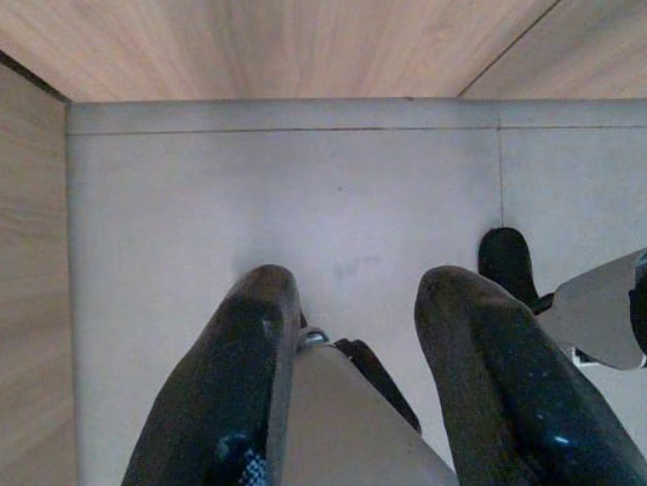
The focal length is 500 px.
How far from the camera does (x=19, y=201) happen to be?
19.53 inches

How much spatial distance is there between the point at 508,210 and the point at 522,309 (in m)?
0.63

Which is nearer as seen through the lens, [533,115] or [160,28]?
[160,28]

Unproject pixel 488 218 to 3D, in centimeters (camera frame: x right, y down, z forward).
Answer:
(22.3, -3.3, 66.5)

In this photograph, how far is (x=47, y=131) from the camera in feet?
1.83

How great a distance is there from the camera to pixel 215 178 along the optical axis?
63.4cm

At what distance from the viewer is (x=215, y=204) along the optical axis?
25.00 inches

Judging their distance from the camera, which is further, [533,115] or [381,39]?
[533,115]

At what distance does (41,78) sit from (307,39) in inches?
11.46

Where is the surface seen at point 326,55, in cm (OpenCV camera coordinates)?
(0.3, -18.4, 48.4)

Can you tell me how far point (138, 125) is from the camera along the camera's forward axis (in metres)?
0.62

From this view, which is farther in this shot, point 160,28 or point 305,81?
point 305,81

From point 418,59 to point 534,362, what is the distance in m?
0.49

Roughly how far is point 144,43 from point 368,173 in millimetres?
317

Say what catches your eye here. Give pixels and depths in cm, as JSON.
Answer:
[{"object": "grey floor", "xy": [297, 193], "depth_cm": 64.3}]

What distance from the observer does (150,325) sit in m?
0.63

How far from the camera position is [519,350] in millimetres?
66

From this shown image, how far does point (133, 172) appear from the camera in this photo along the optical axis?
2.051 feet
